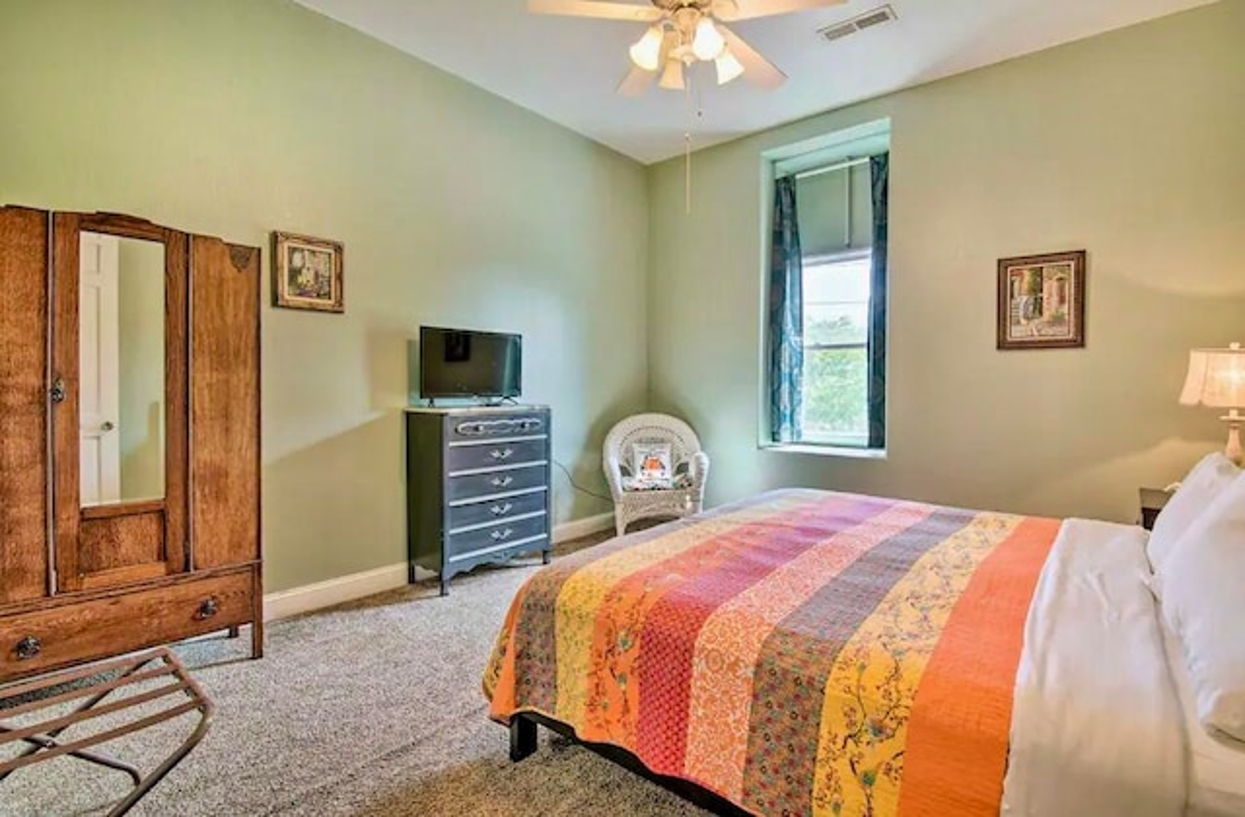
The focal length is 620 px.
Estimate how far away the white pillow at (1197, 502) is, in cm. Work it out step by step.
Opposite edges: (1230, 459), (1147, 554)
Physical span ≈ 38.0 cm
Apparent span = √((1230 − 1147)² + (554 − 459)²) = 126 px
Depth = focal length × physical span ÷ apparent span = 620 × 38.0 ÷ 126 = 187.0 cm
